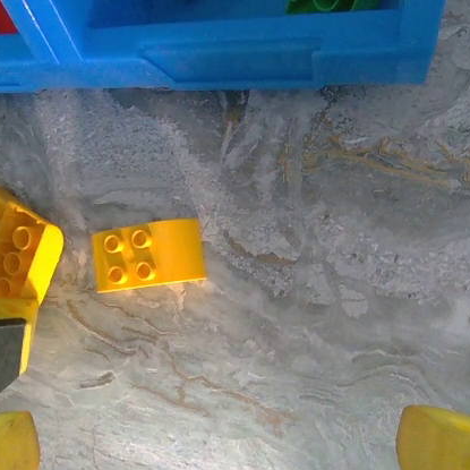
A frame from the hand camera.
Question: How much left-right adjustment before the fingers are lined up with the yellow lego at pixel (160, 251)? In mm, please. No need to be exact. Use signs: + is right.
Answer: -27

Question: In gripper-forward terms, how far away is the blue bin at pixel (250, 39) from the tips? In mm, please. No need to be exact.
Answer: 119

Question: Could you estimate how far the yellow block at pixel (24, 245) is from the fingertips of the gripper? In mm, please. No need to be exact.
Answer: 191

Question: Sideways move to line up with the blue bin at pixel (250, 39), please. In mm, please. No need to be exact. Use signs: + is right.
Answer: 14

Question: Along the approach direction, how far must the gripper still advance to reach the yellow lego at pixel (160, 251)? In mm, please. No need to be exact.
Answer: 132

